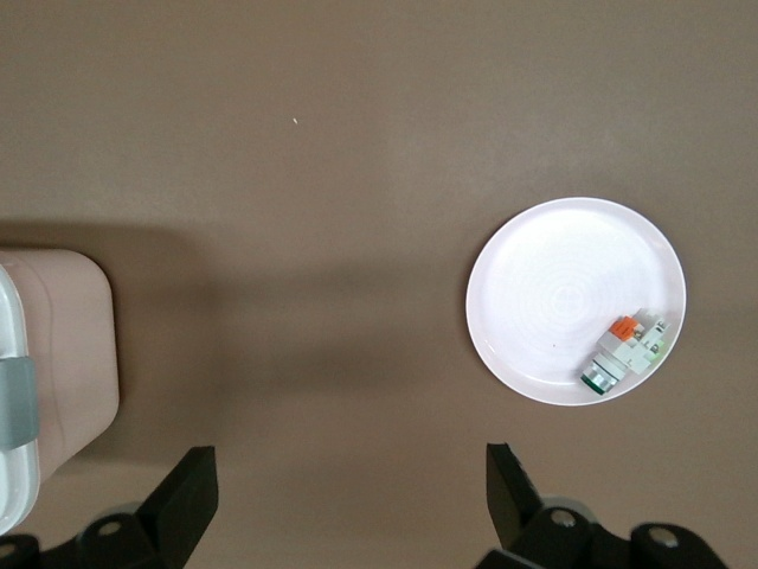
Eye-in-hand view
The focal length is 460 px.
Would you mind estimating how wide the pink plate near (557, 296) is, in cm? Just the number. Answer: 18.8
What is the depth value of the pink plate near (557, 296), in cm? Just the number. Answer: 41.4
